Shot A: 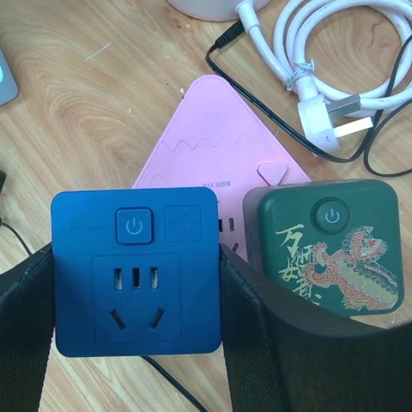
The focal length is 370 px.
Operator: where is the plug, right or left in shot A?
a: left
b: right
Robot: a
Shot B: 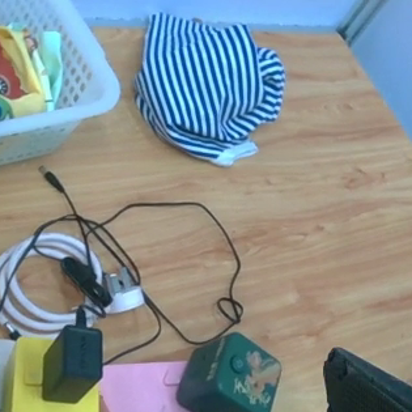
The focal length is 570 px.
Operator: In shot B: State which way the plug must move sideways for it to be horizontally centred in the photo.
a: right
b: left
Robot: a
